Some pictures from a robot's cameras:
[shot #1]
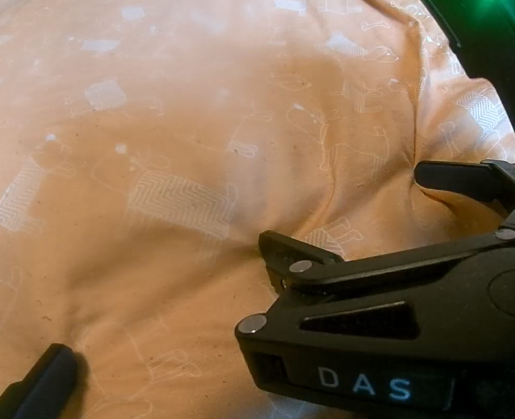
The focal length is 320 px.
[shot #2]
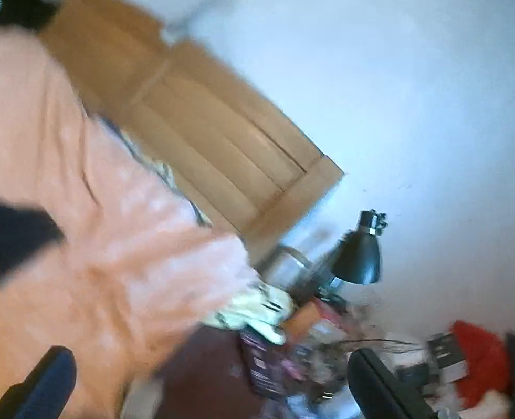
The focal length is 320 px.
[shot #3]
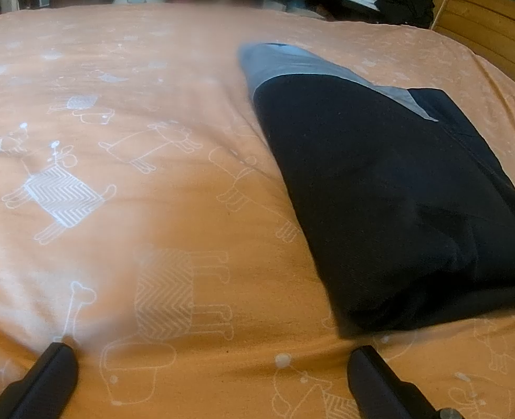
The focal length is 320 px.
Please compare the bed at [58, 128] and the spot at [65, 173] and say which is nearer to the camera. the spot at [65, 173]
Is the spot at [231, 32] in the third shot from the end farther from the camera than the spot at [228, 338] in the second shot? no
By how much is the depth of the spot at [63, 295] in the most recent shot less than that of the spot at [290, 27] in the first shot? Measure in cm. 11.6 cm
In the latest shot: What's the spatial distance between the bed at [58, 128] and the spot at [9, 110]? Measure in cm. about 6.8 cm
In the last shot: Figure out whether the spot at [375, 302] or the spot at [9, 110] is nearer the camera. the spot at [375, 302]
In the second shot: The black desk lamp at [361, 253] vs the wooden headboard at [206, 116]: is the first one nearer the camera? yes
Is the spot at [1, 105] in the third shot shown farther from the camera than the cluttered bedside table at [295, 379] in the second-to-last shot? no
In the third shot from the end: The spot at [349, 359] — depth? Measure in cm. about 6.3 cm
